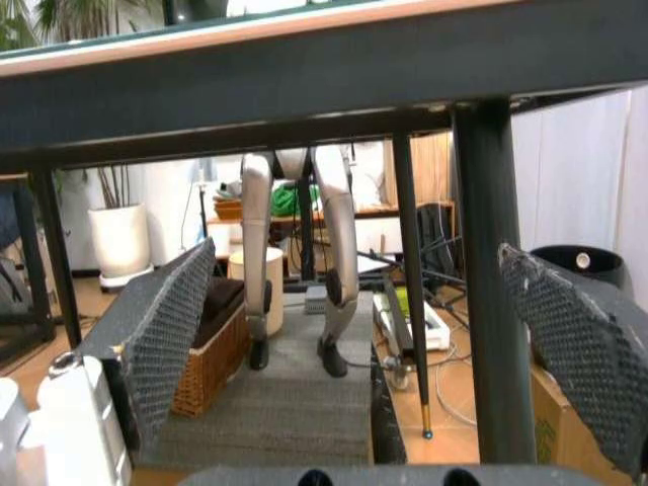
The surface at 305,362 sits 49.8 inches from the camera.
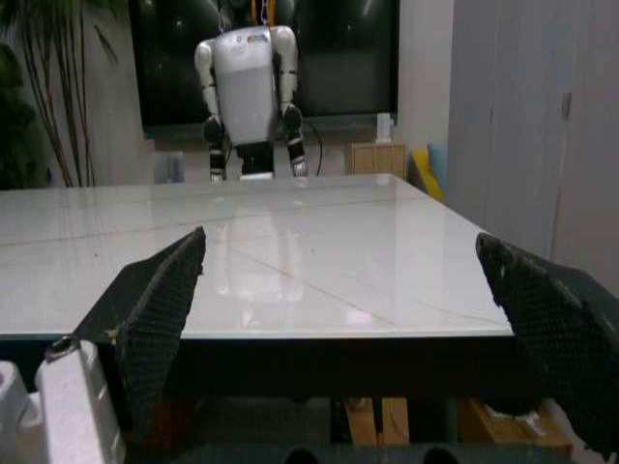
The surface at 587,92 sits 32.5 inches from the camera.
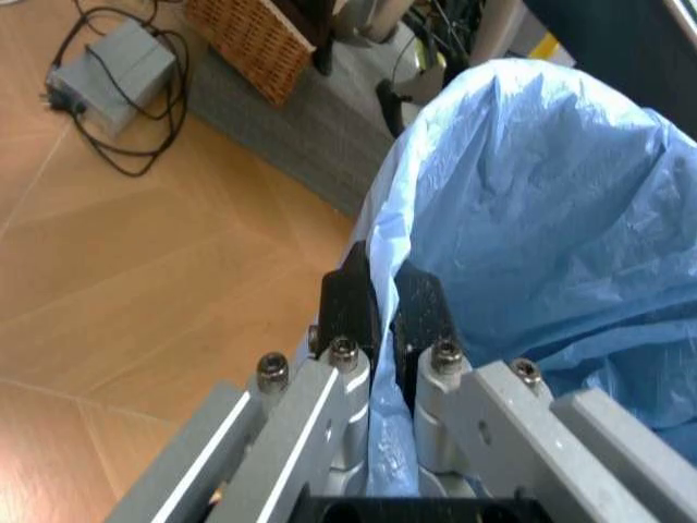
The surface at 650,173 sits 6.6 inches from the camera.
